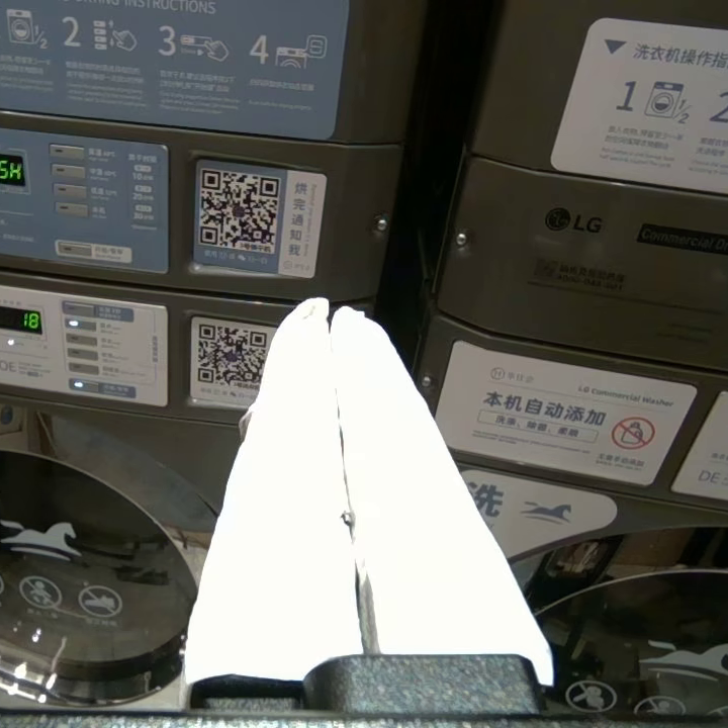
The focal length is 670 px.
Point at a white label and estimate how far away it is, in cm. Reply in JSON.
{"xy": [539, 413], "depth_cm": 56.4}
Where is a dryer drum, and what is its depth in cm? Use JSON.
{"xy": [36, 577], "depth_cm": 80.4}
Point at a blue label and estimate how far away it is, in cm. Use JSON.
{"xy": [202, 64], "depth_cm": 46.4}
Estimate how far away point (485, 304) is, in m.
0.527
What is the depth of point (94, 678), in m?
0.888
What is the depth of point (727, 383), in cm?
51.8
